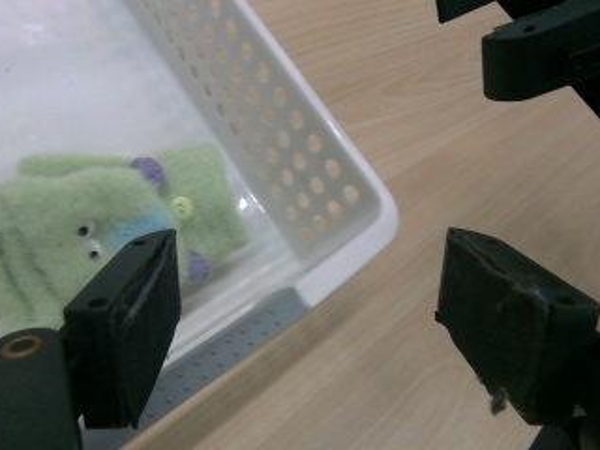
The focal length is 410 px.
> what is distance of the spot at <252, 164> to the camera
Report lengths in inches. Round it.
Approximately 9 inches.
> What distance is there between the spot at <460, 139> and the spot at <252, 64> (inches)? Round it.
Approximately 9 inches.
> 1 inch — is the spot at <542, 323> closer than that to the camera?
Nope.
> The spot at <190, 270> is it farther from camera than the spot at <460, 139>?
Nope.
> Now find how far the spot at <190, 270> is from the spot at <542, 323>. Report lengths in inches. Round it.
Approximately 6 inches.
